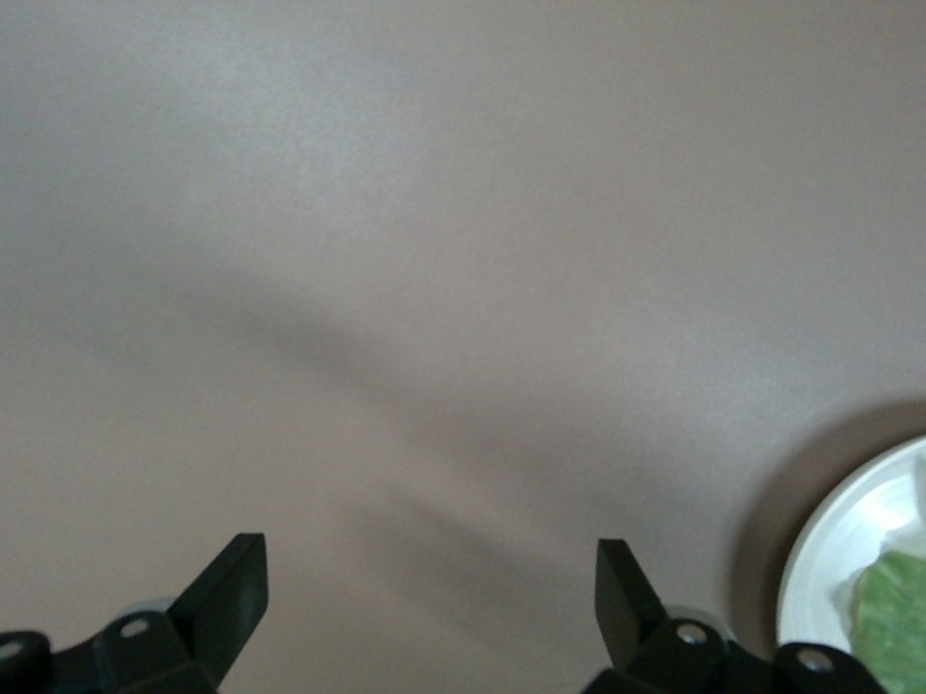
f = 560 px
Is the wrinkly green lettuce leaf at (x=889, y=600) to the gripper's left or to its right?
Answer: Right.
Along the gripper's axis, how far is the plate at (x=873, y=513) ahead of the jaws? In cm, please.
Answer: Still 11.4 centimetres.
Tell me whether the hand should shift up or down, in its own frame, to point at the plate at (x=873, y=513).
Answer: It's down.
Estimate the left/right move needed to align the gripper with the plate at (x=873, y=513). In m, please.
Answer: Roughly 0.214 metres right.
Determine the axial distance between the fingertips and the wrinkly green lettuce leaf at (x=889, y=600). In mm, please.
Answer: 114 millimetres.
